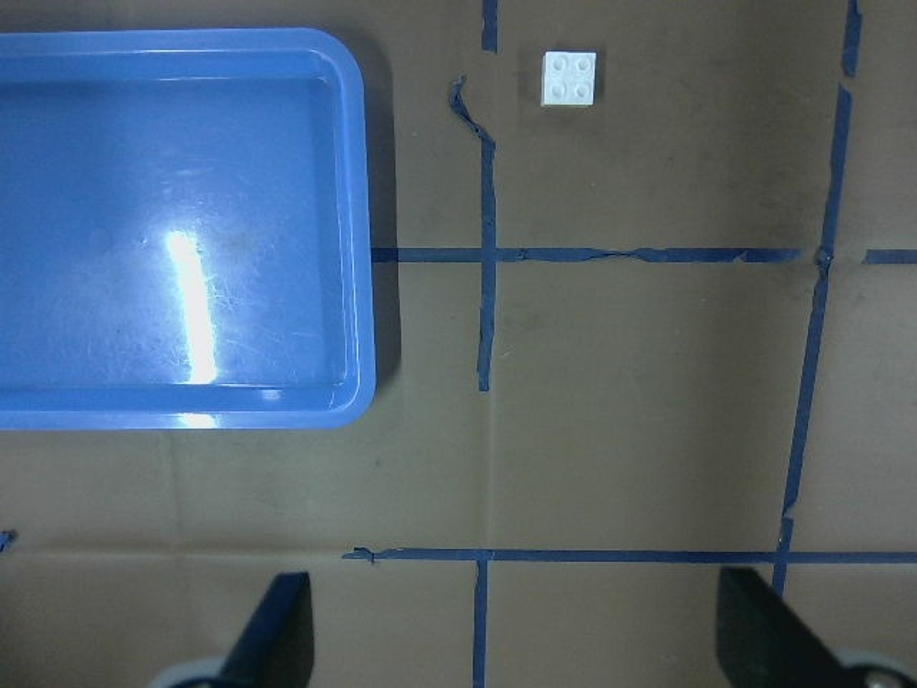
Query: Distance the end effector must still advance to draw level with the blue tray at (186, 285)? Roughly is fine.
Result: Around 33 cm forward.
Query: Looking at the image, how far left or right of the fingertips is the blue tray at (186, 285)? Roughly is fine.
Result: I'd say 21 cm left.
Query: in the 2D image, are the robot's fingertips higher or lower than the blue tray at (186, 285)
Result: The robot's fingertips are lower in the 2D image.
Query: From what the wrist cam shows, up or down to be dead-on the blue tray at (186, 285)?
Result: Needs to go up.
